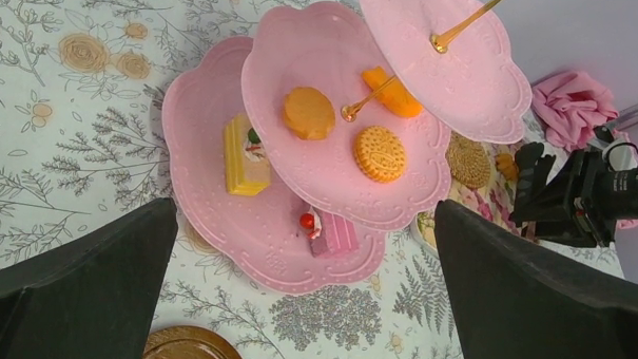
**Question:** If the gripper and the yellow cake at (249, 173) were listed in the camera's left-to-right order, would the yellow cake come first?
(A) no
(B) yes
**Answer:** (B)

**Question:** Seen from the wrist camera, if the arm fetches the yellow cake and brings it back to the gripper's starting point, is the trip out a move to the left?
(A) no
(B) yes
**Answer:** (B)

